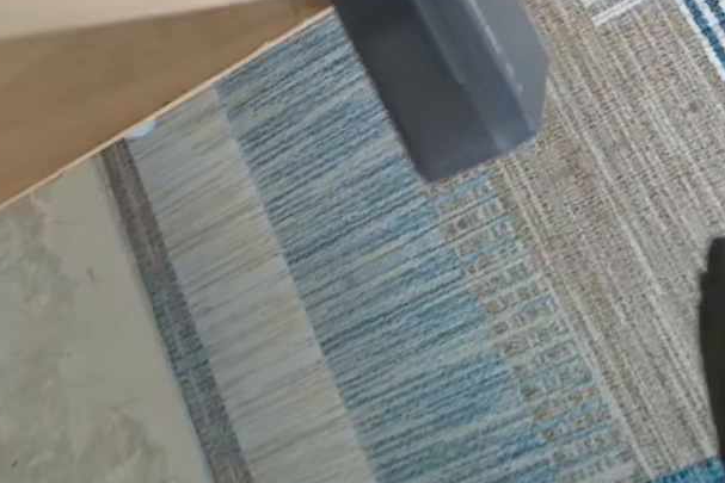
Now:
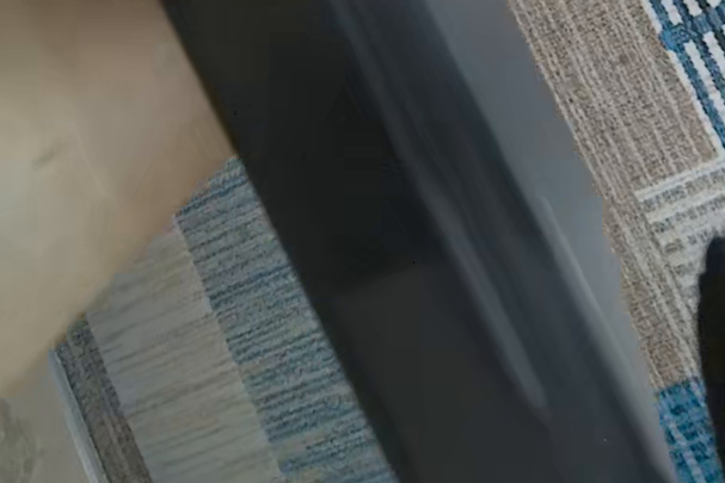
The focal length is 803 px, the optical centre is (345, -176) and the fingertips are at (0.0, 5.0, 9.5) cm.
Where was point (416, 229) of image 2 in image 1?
[407, 10]
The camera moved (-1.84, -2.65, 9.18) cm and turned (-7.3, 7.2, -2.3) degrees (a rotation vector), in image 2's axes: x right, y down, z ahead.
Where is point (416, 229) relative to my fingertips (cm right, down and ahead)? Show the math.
Match in image 1: (407, 10)
Lens distortion: small
Corrected for the turn = (407, 10) rotated by (7.3, -7.2, 2.3) degrees = (300, -95)
Disparity in y = -95 - 229 = -324 px
Pixels from centre = -95 - (-176) = 81 px
Depth = (focal length · move down - pixels from centre · move ahead) / disparity = (803 · (-2.65) - 81 · 9.18) / (-324) = (-2127.95 - 743.58) / (-324) = -2871.53 / (-324) = 8.9 cm
Right of the camera ≈ 0.8 cm
Down from the camera ≈ 4.2 cm
From the fingertips = (right, down, depth) - fingertips = (0.8, 4.2, 8.9) - (0.0, 5.0, 9.5) = (0.8, -0.8, -0.6) cm
Would the fingertips close on that exact spot? maybe
